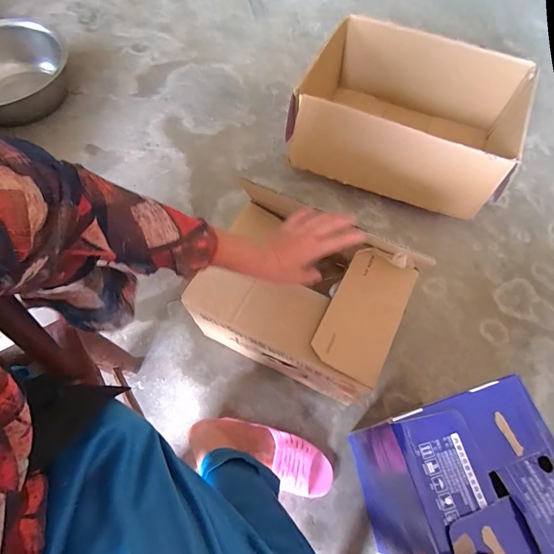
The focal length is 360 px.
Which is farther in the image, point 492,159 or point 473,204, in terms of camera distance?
point 473,204

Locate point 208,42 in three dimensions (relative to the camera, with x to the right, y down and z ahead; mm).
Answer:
(-216, -739, 1141)

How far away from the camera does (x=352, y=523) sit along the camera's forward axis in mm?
620

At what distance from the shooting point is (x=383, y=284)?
0.59 meters

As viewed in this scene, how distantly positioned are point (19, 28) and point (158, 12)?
0.42 m

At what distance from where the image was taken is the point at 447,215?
2.741 ft

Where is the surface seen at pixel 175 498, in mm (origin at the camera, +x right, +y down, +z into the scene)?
(-87, 190, 310)

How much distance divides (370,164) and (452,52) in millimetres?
350

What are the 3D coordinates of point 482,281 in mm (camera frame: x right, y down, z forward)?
(466, 10, 818)

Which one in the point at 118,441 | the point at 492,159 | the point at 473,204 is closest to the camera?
the point at 118,441

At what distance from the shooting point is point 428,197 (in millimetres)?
812

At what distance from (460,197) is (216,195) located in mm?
569

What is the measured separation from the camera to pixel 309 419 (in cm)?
70.6

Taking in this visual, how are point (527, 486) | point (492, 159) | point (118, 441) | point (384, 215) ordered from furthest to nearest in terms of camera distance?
point (384, 215) → point (492, 159) → point (527, 486) → point (118, 441)

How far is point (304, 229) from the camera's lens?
48.9 cm

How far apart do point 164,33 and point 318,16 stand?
0.50 metres

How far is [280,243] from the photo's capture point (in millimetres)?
473

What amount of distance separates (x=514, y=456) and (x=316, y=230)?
34.6 centimetres

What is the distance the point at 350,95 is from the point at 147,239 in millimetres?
905

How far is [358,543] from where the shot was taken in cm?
61.2

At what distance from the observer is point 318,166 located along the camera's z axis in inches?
32.83

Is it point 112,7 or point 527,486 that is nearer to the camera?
point 527,486

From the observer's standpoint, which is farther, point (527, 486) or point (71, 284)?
point (527, 486)
